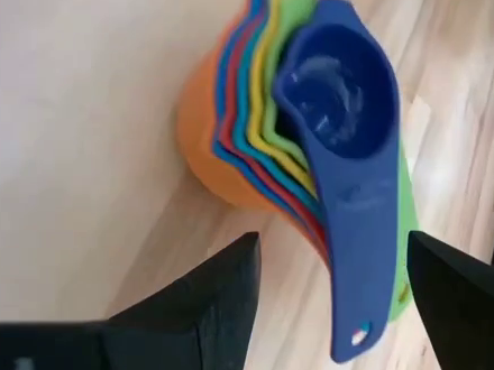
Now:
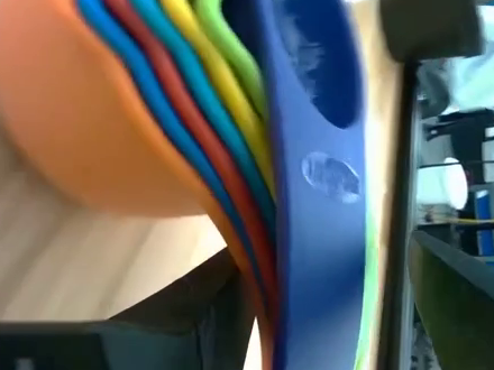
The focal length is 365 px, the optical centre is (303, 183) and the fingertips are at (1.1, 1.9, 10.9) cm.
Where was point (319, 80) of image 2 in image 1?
[359, 120]
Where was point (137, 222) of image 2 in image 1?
[266, 212]
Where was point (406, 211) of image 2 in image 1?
out of view
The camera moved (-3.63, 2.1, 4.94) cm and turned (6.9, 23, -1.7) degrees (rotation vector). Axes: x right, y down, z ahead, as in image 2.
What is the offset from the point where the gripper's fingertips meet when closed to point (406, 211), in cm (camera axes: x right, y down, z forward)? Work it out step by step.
In image 1: out of view, so can't triangulate
Estimated depth ≈ 34.7 cm
Right of the camera = (x - centre x) * depth / focal length = (406 - 303) * 34.7 / 365 = 9.8 cm
Down from the camera = (y - centre y) * depth / focal length = (211 - 183) * 34.7 / 365 = 2.7 cm
From the fingertips = (right, down, depth) - fingertips = (9.8, 2.7, 34.7) - (1.1, 1.9, 10.9) = (8.7, 0.8, 23.8) cm
Between the fingers? no
